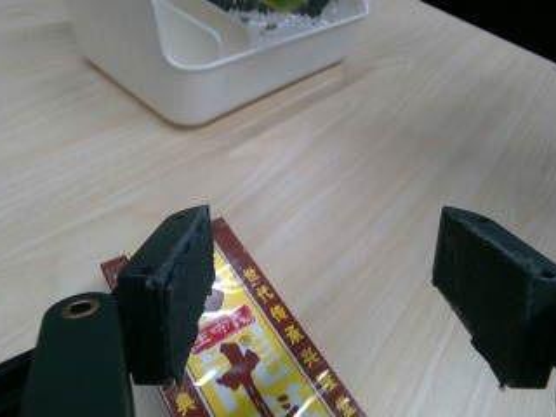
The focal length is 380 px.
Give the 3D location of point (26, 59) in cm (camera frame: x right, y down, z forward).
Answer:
(-18.5, -11.0, 28.3)

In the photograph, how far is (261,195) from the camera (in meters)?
0.237

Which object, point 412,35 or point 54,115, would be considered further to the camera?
point 412,35

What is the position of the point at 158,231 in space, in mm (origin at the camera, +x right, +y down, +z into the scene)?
(-27, 5, 88)

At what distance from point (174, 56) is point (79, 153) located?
0.089 meters

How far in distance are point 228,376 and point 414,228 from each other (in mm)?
155

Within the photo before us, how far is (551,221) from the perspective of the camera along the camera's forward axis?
10.62 inches

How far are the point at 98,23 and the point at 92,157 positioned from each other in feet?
0.293

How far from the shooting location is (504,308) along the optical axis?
0.073 m

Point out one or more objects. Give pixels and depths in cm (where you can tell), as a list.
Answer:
- packet (263,346): 15.0 cm
- white tub (191,59)

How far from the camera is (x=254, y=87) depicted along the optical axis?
0.279m

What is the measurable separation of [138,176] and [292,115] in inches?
5.10

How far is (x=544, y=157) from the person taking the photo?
0.326 m

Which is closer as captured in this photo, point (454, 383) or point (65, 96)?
point (454, 383)

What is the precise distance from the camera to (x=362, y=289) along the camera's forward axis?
205mm

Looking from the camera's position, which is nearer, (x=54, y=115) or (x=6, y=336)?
(x=6, y=336)

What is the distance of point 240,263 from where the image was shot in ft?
0.569

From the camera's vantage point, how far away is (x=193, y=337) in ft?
0.282
